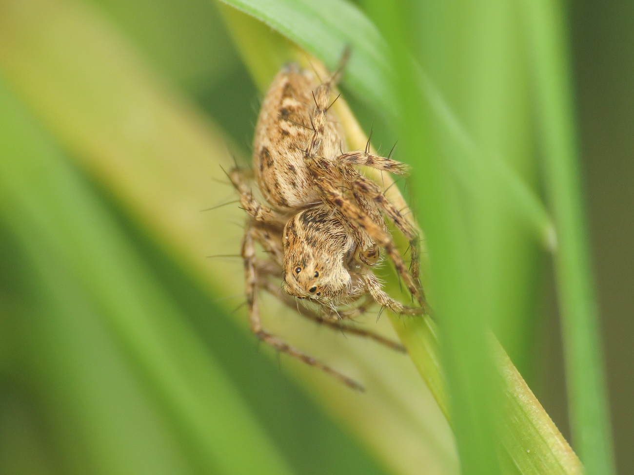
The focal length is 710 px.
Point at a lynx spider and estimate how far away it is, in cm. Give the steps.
Location: (317, 215)
Edges: (287, 66), (355, 388)
Size in the image = √((355 − 287)² + (388 − 66)²) = 329 px
Real size ≈ 1.2 cm
Distance from the camera = focal length × real size ÷ size in the image = 710 × 1.2 ÷ 329 = 2.6 cm
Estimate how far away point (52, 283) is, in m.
0.028
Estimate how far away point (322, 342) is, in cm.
2.9
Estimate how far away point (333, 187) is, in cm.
2.4
